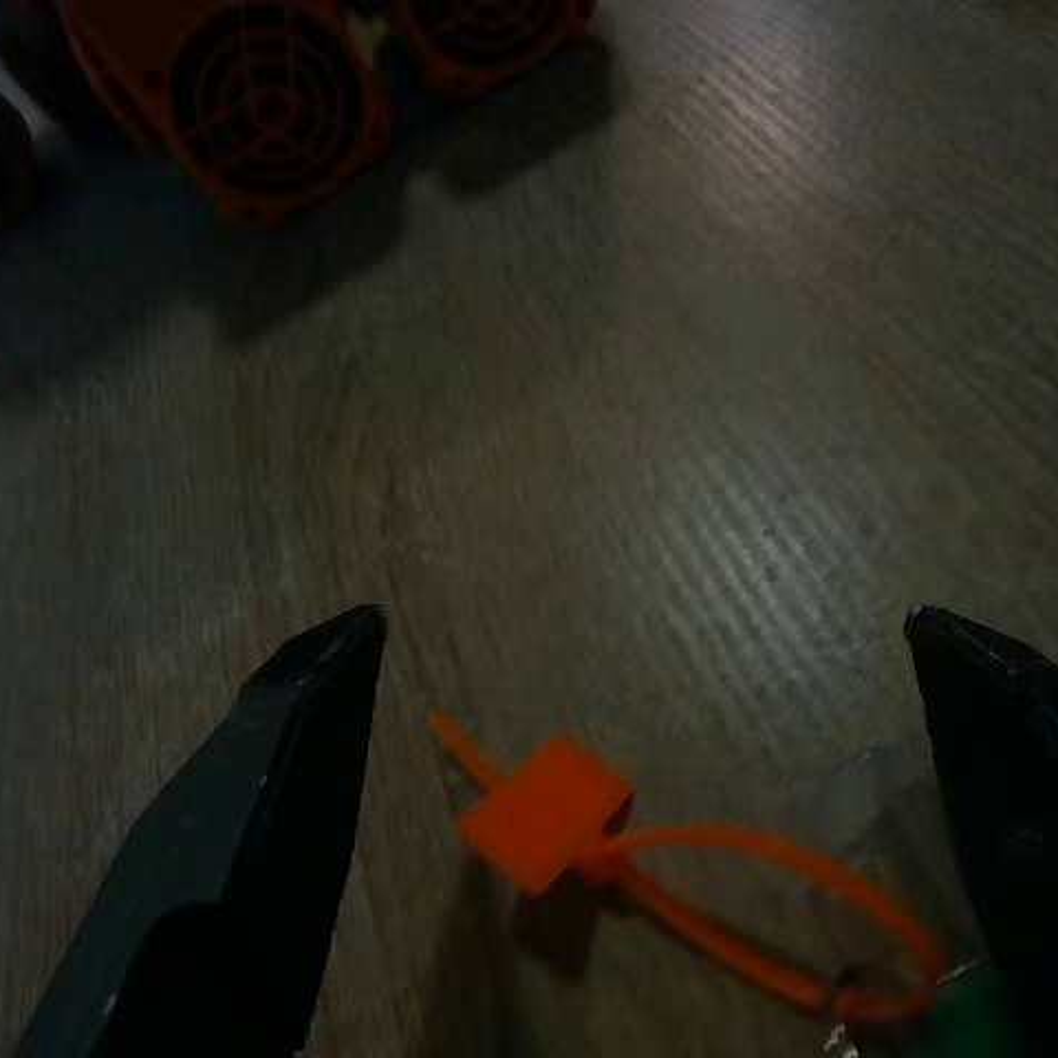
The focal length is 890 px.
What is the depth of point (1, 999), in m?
0.143
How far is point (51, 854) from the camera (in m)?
0.156
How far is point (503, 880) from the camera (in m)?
0.125
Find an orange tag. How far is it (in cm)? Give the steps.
Location: (563, 803)
Opposite edges: (495, 864), (605, 762)
Apparent span = sqrt((605 - 495)^2 + (864 - 762)^2) = 150 px
True span: about 2.1 cm
Depth = focal length * true span / apparent span = 890 * 2.1 / 150 = 12.5 cm
